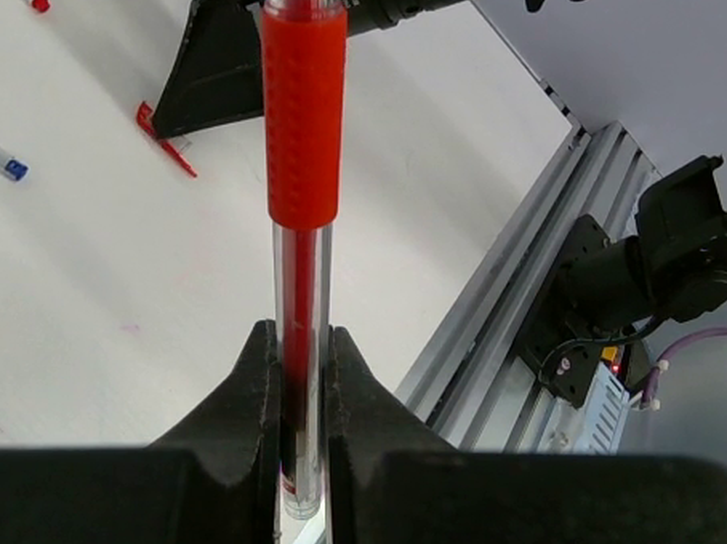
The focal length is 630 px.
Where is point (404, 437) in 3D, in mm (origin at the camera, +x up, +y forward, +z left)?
(-22, 84, -5)

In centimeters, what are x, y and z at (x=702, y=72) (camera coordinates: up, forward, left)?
(21.2, 68.1, -35.9)

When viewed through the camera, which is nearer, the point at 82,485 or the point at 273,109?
the point at 82,485

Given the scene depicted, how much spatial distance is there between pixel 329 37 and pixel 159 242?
0.874ft

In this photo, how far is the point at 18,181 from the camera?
0.285 m

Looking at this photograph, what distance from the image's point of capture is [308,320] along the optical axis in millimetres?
102

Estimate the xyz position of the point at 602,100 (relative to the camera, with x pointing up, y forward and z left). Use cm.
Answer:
(20.1, 74.3, -27.8)

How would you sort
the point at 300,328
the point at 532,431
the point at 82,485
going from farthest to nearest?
1. the point at 532,431
2. the point at 300,328
3. the point at 82,485

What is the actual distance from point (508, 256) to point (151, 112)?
0.976 feet

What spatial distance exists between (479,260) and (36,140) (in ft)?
1.036

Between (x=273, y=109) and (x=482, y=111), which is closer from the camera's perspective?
(x=273, y=109)

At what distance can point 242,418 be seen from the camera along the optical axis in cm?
8.9

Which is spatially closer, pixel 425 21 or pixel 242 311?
pixel 242 311

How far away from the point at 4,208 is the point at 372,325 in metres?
0.214

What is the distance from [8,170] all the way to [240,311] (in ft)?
0.436

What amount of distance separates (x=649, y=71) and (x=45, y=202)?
652mm

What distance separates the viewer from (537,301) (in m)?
0.492

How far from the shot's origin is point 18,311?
0.263 metres

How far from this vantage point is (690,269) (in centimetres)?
42.7

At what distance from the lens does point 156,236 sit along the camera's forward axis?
0.319 metres

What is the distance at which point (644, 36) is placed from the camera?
27.02 inches

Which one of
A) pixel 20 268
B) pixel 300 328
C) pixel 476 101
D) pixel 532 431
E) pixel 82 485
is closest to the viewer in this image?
pixel 82 485

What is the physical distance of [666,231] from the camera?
0.432 meters
